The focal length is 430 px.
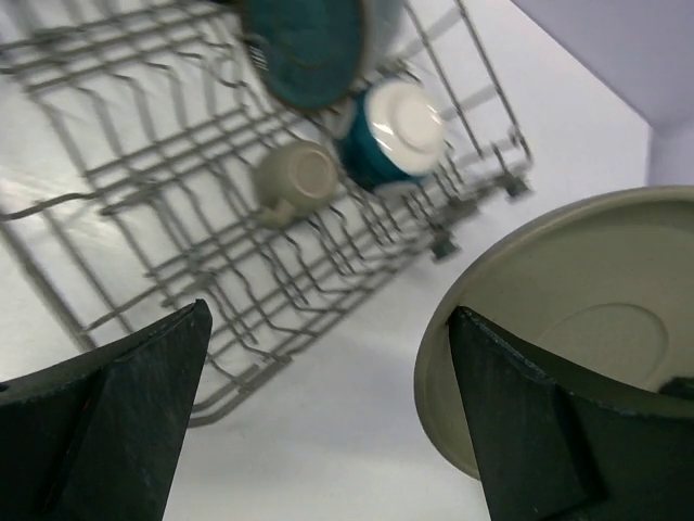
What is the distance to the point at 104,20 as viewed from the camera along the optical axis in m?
0.33

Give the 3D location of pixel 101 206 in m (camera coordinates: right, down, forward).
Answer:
(-0.189, -0.044, 0.326)

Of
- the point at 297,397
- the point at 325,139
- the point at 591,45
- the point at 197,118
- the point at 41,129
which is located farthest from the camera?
the point at 591,45

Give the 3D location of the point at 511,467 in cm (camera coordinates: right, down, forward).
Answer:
(3.7, 4.5, 9.4)

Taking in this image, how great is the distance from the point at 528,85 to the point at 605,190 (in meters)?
0.22

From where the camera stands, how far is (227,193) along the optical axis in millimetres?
372

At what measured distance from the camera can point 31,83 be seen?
31.1 centimetres

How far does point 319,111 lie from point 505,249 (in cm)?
33.2

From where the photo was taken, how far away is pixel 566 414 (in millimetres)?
71

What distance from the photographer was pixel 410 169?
395 mm

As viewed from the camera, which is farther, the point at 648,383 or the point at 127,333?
the point at 127,333

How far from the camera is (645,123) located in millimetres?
754

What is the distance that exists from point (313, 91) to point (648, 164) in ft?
2.27

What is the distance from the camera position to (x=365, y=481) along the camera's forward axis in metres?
0.42

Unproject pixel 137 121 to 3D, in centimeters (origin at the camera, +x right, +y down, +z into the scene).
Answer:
(-17.0, -11.6, 34.4)

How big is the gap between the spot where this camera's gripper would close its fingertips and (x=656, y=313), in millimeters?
120

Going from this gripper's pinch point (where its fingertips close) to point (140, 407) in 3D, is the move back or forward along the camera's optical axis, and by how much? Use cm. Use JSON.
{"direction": "back", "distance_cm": 5.0}

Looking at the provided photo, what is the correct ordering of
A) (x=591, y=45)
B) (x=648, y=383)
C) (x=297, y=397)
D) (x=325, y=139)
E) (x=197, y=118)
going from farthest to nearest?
(x=591, y=45) > (x=325, y=139) > (x=297, y=397) > (x=197, y=118) > (x=648, y=383)

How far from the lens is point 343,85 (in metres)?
0.35

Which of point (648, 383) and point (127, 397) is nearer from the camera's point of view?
point (127, 397)

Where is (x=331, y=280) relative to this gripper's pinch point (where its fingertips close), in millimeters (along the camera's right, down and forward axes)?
(-8, -1, 271)

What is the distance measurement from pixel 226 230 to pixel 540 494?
0.33 m

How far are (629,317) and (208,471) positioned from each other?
1.090 ft

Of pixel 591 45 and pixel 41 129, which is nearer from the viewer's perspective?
pixel 41 129

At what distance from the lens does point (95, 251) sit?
12.75 inches

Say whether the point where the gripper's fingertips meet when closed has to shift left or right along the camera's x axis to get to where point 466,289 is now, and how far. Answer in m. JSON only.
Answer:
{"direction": "right", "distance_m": 0.046}

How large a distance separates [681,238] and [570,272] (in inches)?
1.37
